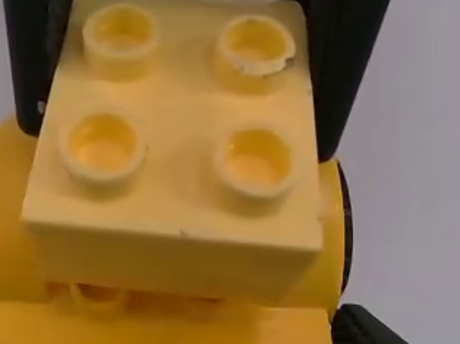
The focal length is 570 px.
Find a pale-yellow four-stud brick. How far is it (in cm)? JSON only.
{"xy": [175, 101], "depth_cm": 7.3}
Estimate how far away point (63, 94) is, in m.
0.073
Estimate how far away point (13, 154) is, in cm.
9.0
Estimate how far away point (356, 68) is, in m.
0.074
